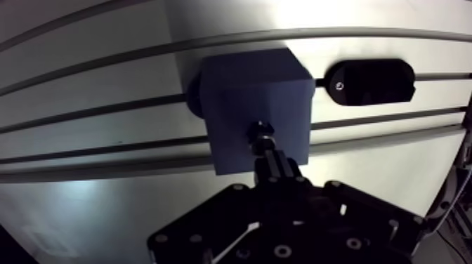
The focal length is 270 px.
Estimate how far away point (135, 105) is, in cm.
25.9
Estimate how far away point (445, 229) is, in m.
1.55
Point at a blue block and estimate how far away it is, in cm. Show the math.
Pixel: (258, 83)
Edges: (204, 117), (311, 103)
Size in pixels = sqrt((311 - 204)^2 + (117 - 103)^2) = 108 px
Real size ≈ 7.3 cm
Depth = focal length * real size / size in pixels = 270 * 7.3 / 108 = 18.2 cm
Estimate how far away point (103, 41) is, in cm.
21.4
